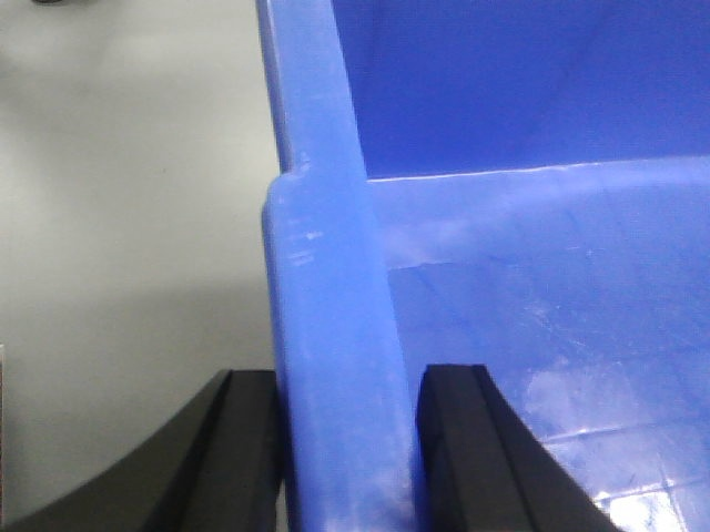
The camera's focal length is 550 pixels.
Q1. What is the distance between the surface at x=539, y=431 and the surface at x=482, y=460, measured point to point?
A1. 8.8in

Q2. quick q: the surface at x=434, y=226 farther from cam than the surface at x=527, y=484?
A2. yep

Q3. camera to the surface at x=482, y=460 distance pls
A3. 3.1in

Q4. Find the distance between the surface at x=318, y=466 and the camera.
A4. 3.3in

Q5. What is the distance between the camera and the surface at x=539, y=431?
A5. 10.9in

